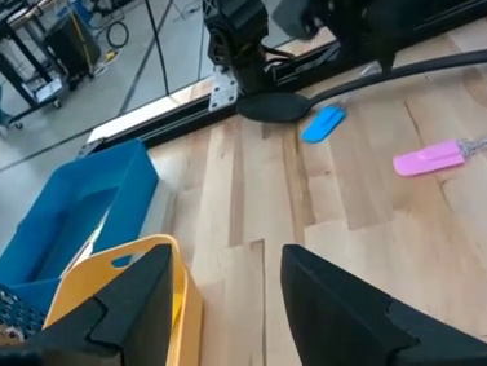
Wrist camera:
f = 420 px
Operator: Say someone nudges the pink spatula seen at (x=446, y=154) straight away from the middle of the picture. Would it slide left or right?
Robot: right
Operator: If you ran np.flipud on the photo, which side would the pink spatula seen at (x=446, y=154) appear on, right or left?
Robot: right
